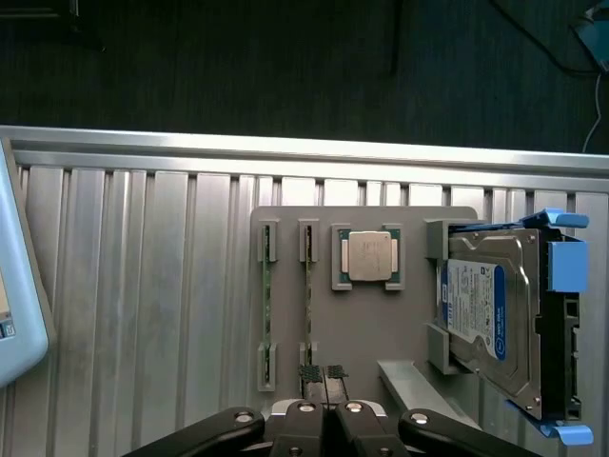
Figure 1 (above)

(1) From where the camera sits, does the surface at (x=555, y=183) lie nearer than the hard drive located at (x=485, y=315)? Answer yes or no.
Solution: No
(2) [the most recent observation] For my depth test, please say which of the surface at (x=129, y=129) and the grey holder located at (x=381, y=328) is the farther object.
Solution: The surface at (x=129, y=129)
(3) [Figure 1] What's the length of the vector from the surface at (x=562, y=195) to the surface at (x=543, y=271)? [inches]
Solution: 8.2 inches
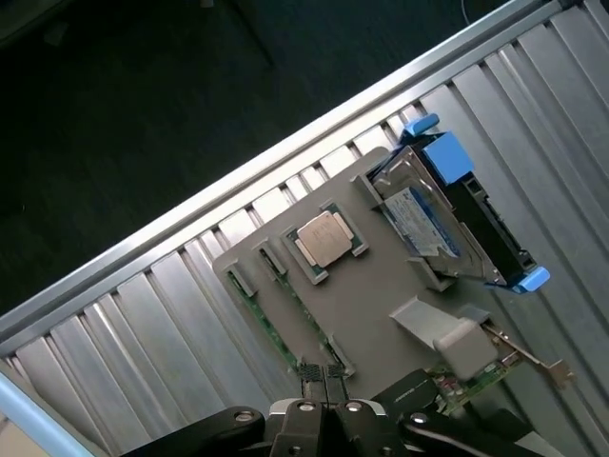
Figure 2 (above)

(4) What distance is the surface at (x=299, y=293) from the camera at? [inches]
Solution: 14.3 inches
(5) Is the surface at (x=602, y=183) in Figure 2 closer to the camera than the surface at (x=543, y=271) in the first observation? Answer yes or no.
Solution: No
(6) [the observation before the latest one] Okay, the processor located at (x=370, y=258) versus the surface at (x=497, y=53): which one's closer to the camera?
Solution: The processor located at (x=370, y=258)
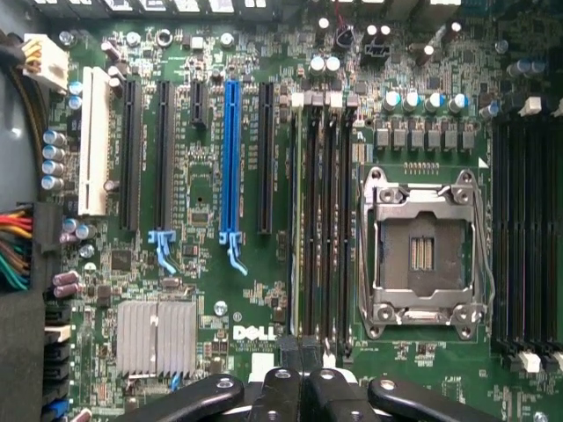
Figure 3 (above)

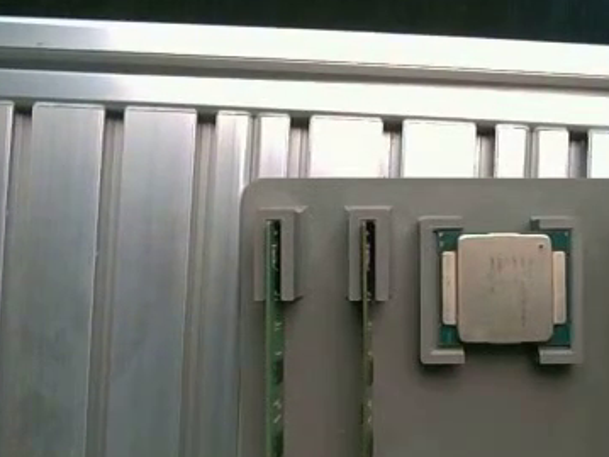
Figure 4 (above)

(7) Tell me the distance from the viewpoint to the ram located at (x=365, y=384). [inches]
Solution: 10.4 inches
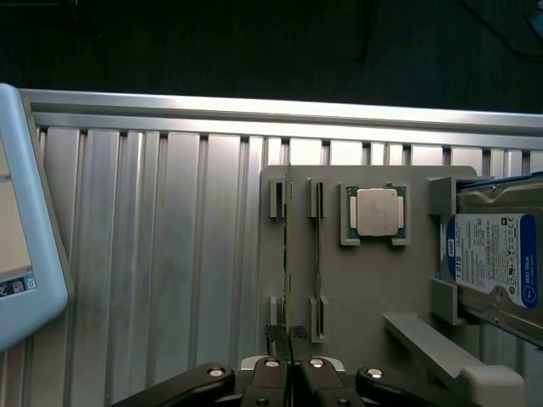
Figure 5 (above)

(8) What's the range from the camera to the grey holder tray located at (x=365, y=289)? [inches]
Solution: 12.4 inches
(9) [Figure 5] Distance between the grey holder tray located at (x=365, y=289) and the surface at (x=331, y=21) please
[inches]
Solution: 45.8 inches
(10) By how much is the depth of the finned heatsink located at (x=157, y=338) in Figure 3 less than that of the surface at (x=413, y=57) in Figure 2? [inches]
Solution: 41.3 inches
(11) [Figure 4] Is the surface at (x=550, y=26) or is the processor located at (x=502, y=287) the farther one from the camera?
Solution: The surface at (x=550, y=26)
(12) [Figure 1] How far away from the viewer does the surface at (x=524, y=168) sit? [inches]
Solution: 14.0 inches
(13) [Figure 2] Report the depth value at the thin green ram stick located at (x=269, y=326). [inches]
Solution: 13.7 inches
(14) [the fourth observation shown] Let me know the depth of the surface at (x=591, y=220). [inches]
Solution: 10.6 inches
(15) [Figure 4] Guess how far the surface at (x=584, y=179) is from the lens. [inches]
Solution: 10.7 inches
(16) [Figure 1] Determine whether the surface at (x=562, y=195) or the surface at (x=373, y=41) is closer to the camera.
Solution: The surface at (x=562, y=195)
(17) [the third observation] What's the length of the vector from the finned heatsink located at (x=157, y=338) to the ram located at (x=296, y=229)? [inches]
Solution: 4.1 inches
